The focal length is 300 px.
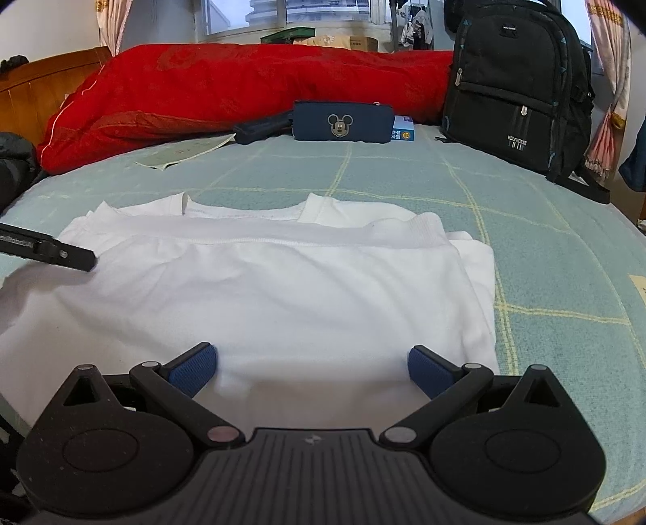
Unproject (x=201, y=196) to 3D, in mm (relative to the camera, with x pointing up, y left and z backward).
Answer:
(97, 133, -333)

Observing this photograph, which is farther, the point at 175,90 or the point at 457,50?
the point at 175,90

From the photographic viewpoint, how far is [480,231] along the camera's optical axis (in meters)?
0.255

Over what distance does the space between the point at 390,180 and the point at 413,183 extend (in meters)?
0.029

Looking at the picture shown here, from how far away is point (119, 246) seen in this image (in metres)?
0.251

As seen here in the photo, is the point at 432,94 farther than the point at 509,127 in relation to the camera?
Yes

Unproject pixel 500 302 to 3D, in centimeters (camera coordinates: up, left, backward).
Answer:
(-1.7, -13.2, -18.2)

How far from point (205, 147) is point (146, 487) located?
0.656m

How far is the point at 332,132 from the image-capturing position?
53.7cm

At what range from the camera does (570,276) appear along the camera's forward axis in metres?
0.203

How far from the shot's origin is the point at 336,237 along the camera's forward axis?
0.227 m

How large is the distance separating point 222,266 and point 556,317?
0.251m

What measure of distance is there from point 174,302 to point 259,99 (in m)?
0.639

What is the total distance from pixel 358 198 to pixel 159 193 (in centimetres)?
26.8

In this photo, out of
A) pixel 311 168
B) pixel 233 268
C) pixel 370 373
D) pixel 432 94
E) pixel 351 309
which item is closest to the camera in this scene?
pixel 370 373

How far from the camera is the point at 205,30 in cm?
189.2

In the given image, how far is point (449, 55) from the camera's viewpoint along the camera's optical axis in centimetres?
59.9

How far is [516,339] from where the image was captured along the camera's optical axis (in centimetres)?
15.7

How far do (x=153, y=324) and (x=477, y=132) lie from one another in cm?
66.1

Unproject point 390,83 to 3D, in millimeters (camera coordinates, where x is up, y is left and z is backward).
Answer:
(476, -189, -609)

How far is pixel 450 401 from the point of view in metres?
0.069

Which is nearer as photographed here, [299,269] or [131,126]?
[299,269]

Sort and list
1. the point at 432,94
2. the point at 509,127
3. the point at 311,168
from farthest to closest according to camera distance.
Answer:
the point at 432,94
the point at 509,127
the point at 311,168
